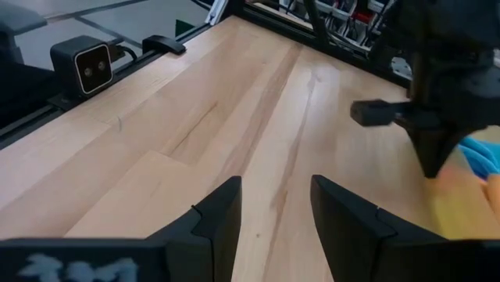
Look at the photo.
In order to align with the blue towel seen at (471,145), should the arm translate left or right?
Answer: right
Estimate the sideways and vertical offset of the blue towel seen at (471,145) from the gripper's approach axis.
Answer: right by 33.2 centimeters and down by 8.5 centimeters
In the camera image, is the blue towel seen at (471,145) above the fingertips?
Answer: yes
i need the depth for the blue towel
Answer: 39.2 centimeters
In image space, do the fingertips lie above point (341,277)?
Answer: yes
